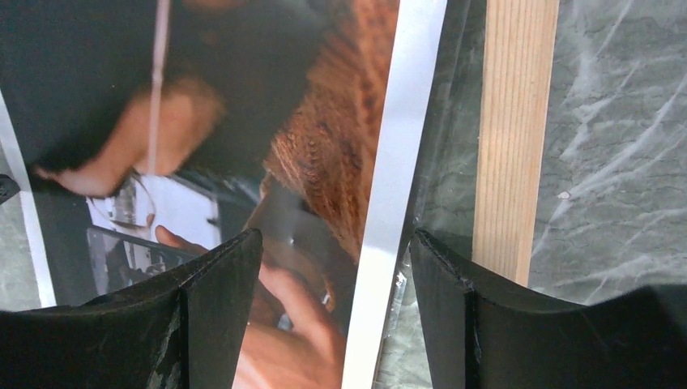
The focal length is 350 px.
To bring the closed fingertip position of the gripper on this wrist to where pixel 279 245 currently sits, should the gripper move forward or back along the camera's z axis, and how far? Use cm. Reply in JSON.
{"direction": "forward", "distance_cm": 3.3}

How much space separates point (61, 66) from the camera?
210mm

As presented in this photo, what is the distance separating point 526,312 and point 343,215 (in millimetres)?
113

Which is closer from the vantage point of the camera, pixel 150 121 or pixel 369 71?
pixel 369 71

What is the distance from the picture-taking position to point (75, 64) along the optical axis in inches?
8.06

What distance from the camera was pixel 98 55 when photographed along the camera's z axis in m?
0.20

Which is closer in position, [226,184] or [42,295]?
[226,184]

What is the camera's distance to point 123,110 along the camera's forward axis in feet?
0.66

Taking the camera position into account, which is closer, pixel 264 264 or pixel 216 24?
pixel 216 24

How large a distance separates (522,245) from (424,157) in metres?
0.05

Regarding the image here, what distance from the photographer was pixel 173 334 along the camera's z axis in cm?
7.6

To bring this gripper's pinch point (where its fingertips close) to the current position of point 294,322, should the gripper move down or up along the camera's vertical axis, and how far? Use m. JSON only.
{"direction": "down", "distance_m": 0.053}

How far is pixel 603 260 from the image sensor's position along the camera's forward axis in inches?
4.99

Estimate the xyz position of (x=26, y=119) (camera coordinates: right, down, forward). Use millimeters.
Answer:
(-223, -51, 240)

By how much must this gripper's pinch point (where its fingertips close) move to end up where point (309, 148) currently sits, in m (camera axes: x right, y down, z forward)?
(-0.012, -0.039, 0.010)

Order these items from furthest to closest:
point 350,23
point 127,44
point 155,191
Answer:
point 155,191 → point 127,44 → point 350,23

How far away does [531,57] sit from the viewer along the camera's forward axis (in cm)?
11.4

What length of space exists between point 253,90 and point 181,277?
0.10 m

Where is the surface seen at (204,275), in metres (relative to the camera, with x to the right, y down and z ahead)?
(-0.038, 0.022, 0.092)

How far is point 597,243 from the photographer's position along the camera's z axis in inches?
4.95

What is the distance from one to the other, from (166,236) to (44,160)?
117mm

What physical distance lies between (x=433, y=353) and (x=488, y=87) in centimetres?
9.1

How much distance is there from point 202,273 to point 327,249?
0.08m

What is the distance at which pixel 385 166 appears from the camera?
148mm

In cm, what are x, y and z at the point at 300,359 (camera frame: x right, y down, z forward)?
(-2.9, 9.6, 20.1)

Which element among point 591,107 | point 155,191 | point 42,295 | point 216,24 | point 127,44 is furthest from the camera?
point 42,295

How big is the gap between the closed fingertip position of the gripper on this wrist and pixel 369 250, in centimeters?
2.2
